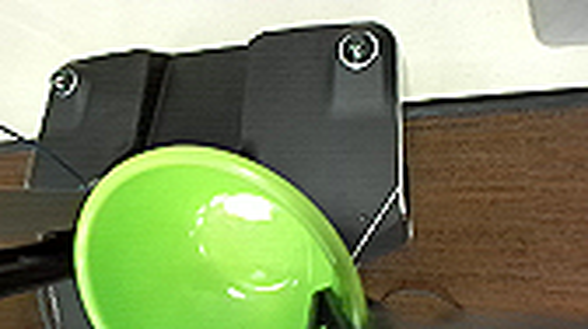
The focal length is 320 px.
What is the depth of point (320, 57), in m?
0.469
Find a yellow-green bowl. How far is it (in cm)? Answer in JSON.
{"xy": [211, 246], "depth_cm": 16.7}
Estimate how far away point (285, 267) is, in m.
0.157
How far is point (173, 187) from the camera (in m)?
0.151
